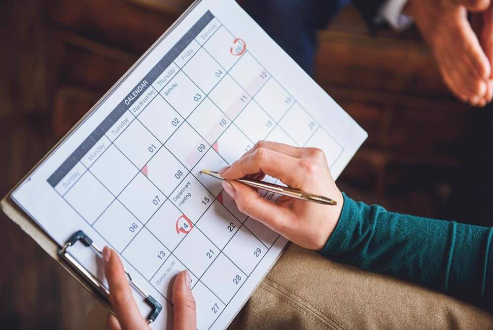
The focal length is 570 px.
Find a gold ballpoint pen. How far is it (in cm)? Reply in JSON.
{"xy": [276, 189], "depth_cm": 55.8}
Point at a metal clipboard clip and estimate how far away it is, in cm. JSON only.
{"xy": [96, 280], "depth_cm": 55.3}
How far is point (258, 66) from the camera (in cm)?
63.2
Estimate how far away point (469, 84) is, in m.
0.746
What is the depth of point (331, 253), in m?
0.598
